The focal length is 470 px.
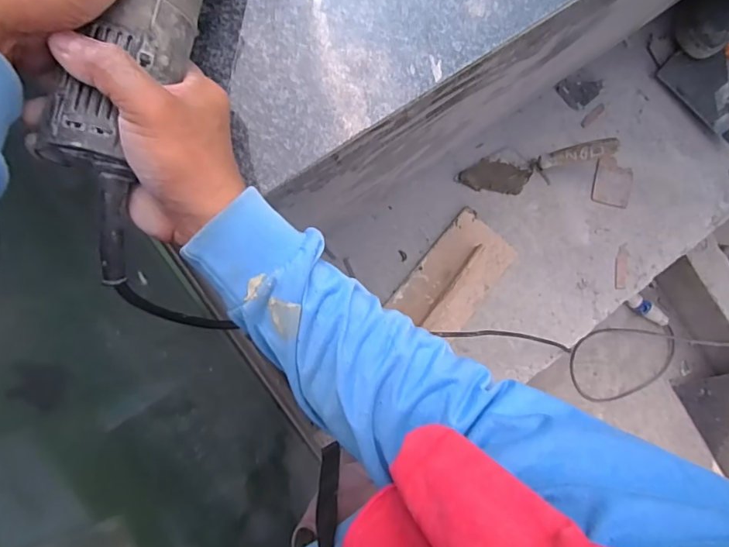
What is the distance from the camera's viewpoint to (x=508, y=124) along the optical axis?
81.1 cm

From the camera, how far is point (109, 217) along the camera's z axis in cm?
28.5

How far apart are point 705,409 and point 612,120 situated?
3.763 ft

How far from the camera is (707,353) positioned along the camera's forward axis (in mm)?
1339

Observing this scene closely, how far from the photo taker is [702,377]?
54.50 inches

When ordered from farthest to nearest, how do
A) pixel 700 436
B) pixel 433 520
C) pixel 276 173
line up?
pixel 700 436 > pixel 276 173 > pixel 433 520

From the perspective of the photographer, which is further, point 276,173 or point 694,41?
point 694,41

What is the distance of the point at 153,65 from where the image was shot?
275 millimetres

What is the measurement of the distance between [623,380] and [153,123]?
5.093 feet

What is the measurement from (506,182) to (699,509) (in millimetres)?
672

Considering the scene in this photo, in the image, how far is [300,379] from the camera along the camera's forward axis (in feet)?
0.999

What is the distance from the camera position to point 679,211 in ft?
2.670

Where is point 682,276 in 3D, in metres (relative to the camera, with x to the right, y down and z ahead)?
(0.943, 0.008, 1.255)

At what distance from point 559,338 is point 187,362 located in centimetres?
62.3

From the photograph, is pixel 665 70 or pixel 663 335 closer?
pixel 665 70

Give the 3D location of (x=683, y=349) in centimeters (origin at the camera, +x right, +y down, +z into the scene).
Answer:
(105.3, 25.2, 140.3)

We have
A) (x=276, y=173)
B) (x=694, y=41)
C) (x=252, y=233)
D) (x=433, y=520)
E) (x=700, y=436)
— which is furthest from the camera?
(x=700, y=436)

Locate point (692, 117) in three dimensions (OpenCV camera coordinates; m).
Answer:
(0.638, -0.304, 0.813)

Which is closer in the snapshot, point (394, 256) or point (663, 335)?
point (394, 256)

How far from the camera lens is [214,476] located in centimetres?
62.5

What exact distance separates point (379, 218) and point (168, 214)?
21.55 inches

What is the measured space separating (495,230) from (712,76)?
545 millimetres

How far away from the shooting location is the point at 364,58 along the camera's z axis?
343 millimetres
